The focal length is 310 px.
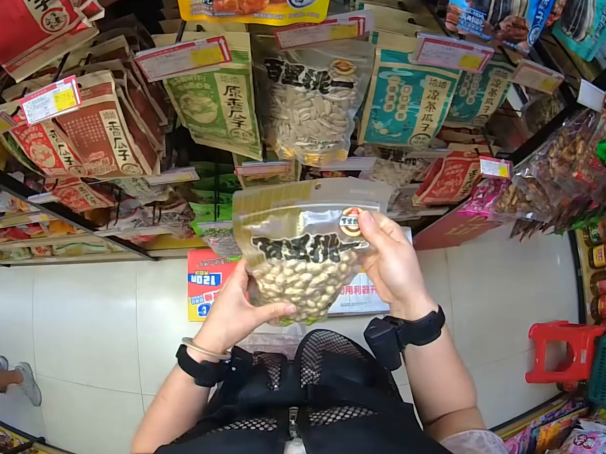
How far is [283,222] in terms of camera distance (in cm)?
32.5

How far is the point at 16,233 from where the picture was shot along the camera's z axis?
2.512ft

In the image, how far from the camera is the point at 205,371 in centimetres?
32.2

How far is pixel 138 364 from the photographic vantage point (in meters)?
1.191

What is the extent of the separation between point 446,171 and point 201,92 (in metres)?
0.565

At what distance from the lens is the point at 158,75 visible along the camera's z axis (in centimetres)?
26.4

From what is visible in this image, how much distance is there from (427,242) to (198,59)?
47.22 inches

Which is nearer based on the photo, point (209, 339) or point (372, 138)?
point (209, 339)

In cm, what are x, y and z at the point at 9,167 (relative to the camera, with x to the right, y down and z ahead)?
(-78.1, -17.6, 51.9)

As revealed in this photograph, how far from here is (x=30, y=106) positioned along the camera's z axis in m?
0.228

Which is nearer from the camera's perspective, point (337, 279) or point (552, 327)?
point (337, 279)

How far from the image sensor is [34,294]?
1.174 m

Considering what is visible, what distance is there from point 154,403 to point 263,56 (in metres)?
0.490

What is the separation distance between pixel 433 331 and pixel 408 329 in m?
0.030

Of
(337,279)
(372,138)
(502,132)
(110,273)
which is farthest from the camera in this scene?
(110,273)

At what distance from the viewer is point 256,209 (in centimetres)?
30.2

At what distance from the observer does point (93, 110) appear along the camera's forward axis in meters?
0.328

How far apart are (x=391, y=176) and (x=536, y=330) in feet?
5.246

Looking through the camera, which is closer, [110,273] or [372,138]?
[372,138]

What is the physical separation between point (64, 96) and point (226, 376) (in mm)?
401

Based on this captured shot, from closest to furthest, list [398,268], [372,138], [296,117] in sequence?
[398,268], [296,117], [372,138]

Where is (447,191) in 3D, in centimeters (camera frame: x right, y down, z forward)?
(37.9, -9.5, 72.9)

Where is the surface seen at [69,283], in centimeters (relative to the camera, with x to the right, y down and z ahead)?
(-123.0, 29.1, 124.5)
